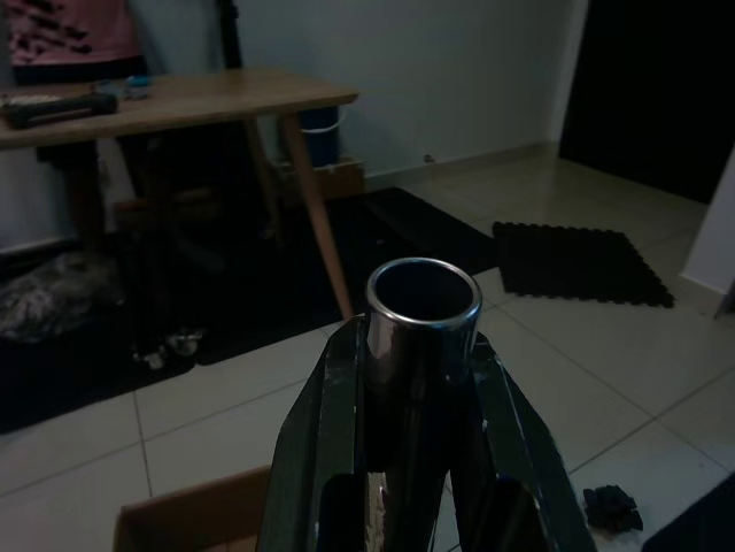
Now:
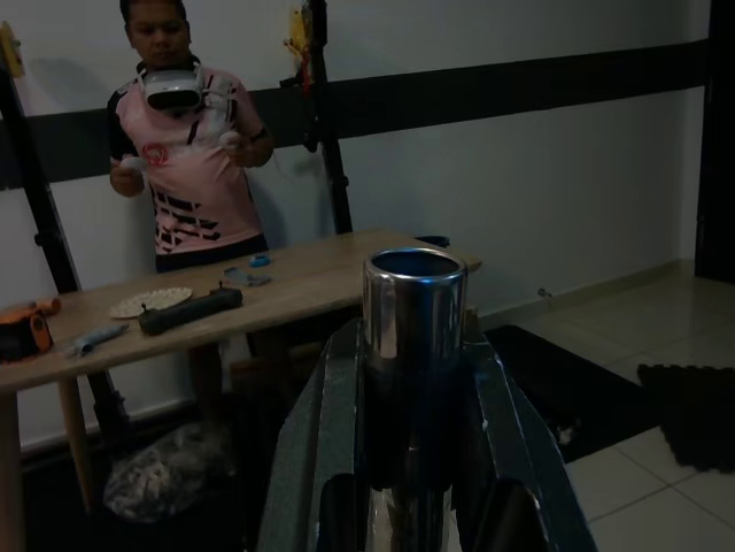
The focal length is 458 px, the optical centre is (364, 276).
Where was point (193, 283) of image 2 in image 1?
[62, 95]
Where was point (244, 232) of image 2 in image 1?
[120, 50]
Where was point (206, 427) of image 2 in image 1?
[88, 257]
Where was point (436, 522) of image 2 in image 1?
on the gripper
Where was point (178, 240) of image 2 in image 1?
[39, 49]
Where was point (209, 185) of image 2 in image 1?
out of view
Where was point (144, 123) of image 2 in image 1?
out of view
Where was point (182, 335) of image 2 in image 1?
[52, 130]
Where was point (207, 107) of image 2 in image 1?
out of view
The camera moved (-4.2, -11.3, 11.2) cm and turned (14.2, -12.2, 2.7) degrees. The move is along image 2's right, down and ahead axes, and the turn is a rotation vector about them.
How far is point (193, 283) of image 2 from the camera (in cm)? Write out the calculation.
Same point in image 1: (62, 95)
Lens distortion: small
With the camera's turn undone = (62, 95) rotated by (-14.2, 12.2, -2.7) degrees = (194, 238)
Parallax in y = 238 - 283 = -45 px
Pixels from centre = 238 - 276 = -38 px
Depth = (focal length * move down - pixels from centre * move ahead) / parallax = (458 * (-11.3) - (-38) * 11.2) / (-45) = (-5175.4 - (-425.6)) / (-45) = -4749.8 / (-45) = 105.6 cm
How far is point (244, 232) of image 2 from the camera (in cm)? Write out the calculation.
Same point in image 1: (120, 50)
Lens distortion: small
With the camera's turn undone = (120, 50) rotated by (-14.2, 12.2, -2.7) degrees = (241, 198)
Parallax in y = 198 - 232 = -34 px
Pixels from centre = 198 - 276 = -78 px
Depth = (focal length * move down - pixels from centre * move ahead) / parallax = (458 * (-11.3) - (-78) * 11.2) / (-34) = (-5175.4 - (-873.6)) / (-34) = -4301.8 / (-34) = 126.5 cm
